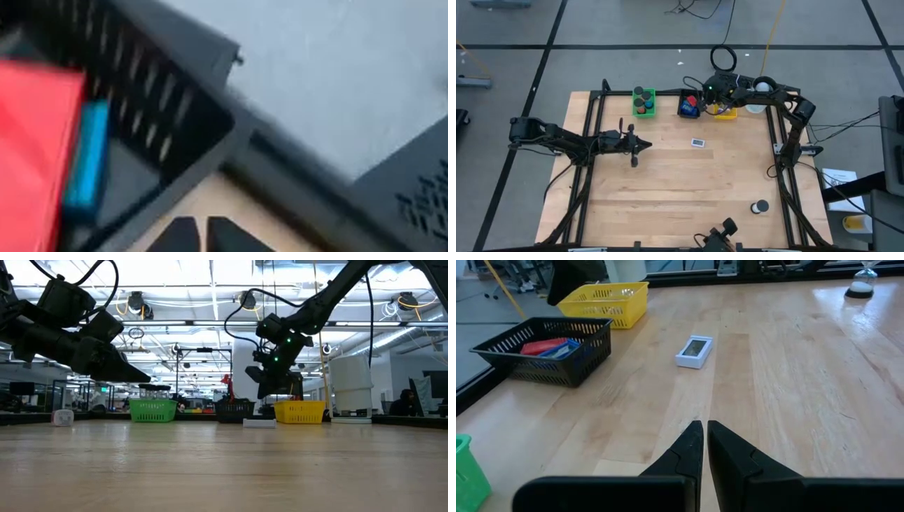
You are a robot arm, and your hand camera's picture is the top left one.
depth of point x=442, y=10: 1.362 m
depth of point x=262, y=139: 0.177 m
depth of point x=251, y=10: 1.261 m
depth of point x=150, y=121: 0.171 m
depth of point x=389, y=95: 1.225 m
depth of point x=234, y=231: 0.097 m
